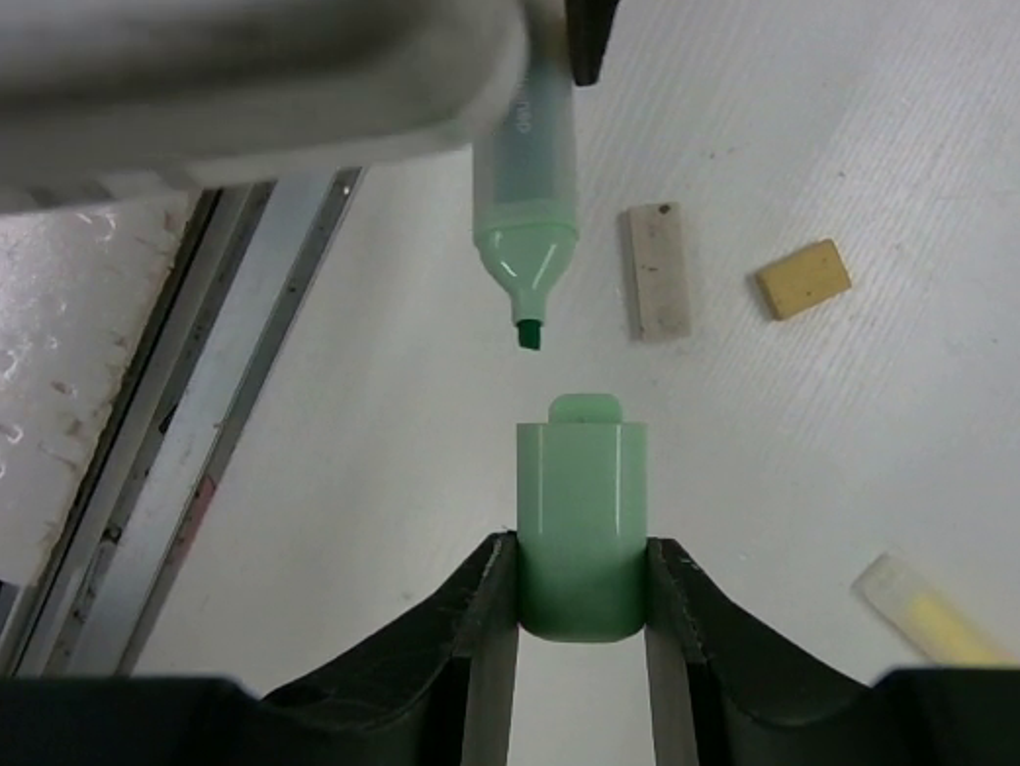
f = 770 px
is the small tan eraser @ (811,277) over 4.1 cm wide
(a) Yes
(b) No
b
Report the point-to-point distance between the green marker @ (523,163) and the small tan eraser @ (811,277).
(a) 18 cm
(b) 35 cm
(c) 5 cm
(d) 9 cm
a
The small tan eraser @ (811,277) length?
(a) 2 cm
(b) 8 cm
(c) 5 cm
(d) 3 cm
d
